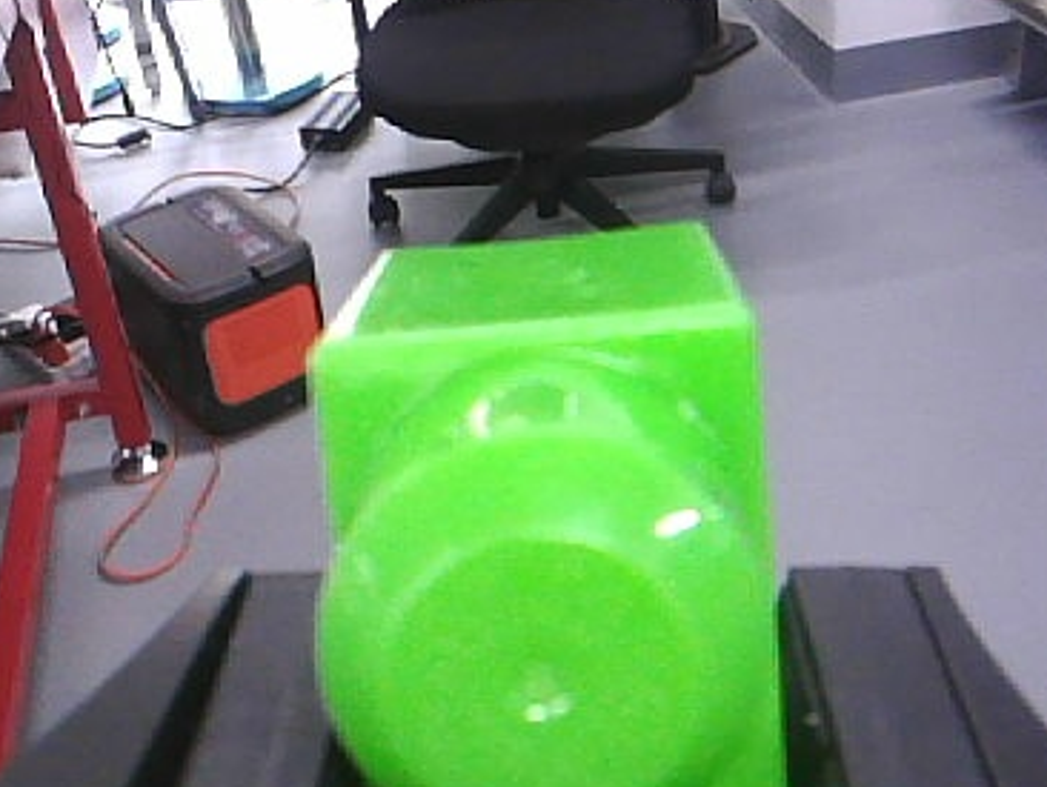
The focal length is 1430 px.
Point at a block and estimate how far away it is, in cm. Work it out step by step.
Position in the image: (544, 467)
Endpoints: (317, 638), (776, 608)
Apparent span = sqrt((776 - 317)**2 + (638 - 608)**2) = 460 px
True span ~ 2.9 cm
Depth = focal length * true span / apparent span = 1430 * 2.9 / 460 = 9.0 cm
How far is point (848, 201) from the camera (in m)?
2.453
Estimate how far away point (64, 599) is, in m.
1.782
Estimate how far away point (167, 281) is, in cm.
194.7
